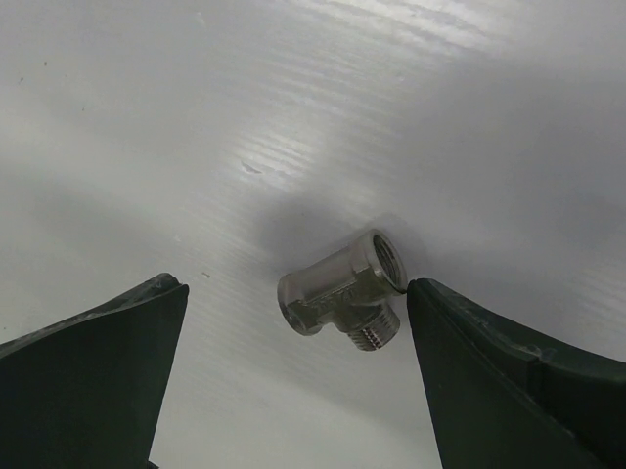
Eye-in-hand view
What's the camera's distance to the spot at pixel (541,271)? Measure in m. Depth: 0.151 m.
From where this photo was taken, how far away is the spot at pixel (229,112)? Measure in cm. 16.6 cm, roughly.
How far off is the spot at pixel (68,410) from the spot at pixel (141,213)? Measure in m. The distance is about 0.133 m.
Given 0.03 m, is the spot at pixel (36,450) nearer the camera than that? No
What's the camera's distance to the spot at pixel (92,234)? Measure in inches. Somewhere near 8.2 in.
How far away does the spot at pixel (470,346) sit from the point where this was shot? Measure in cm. Close to 9.6 cm.
